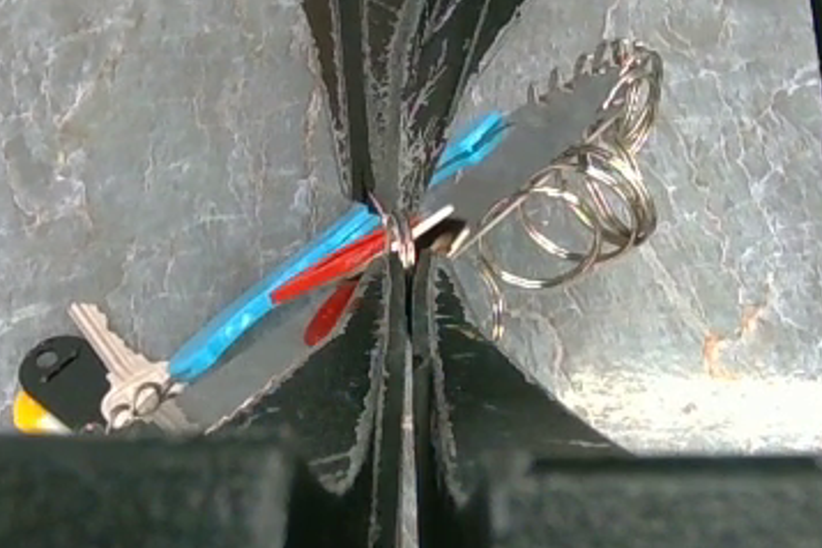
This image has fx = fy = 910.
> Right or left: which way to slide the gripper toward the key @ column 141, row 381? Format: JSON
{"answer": "left"}
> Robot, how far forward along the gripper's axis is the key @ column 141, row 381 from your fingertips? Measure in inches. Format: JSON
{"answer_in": 1.3}
